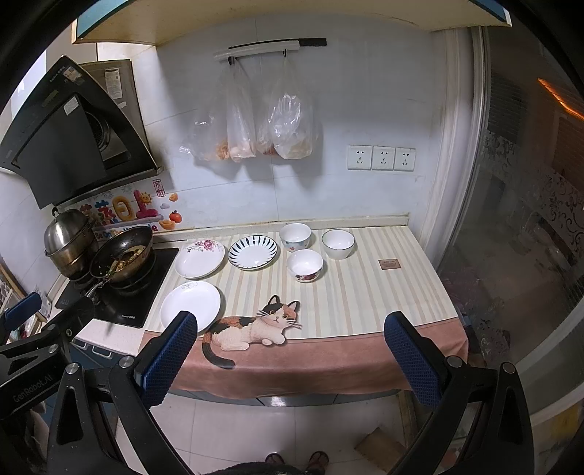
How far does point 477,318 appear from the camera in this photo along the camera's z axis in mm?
557

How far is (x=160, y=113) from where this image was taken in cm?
57.4

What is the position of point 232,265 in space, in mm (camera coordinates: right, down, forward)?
(-214, 59, 780)

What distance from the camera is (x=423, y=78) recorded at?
500 millimetres

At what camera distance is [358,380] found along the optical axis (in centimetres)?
51.6

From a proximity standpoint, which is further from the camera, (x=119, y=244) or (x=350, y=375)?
(x=119, y=244)

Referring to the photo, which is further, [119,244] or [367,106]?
[119,244]

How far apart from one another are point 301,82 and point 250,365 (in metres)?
0.790

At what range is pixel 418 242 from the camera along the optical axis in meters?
0.848

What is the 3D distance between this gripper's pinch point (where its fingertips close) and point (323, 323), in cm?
48.8

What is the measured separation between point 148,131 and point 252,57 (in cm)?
44.0

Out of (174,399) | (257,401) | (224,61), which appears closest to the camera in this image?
(224,61)

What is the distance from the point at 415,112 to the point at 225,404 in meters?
1.618

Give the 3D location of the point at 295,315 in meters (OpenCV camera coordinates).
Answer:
(0.007, 0.184, 0.610)

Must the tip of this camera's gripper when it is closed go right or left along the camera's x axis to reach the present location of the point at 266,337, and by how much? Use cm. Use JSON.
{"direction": "left", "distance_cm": 7.0}

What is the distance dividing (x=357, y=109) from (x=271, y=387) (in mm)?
871

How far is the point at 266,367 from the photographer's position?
495mm

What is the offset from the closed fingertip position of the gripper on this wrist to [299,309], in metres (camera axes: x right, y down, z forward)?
(0.017, 0.134, 0.494)

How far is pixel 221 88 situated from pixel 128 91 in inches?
13.62

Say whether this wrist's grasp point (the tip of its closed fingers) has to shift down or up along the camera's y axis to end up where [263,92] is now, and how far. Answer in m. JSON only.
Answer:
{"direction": "up", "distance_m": 0.497}

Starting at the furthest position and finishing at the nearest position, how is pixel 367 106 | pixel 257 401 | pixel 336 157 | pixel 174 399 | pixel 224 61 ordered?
pixel 174 399 → pixel 257 401 → pixel 336 157 → pixel 367 106 → pixel 224 61

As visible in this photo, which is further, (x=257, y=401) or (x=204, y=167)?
(x=257, y=401)

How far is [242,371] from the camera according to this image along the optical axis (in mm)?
494

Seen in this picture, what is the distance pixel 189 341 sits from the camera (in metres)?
0.101

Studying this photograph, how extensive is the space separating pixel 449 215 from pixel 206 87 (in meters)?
0.929

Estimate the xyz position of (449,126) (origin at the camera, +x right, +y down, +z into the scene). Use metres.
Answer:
(0.493, -0.384, 0.506)

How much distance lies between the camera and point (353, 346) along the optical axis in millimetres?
522
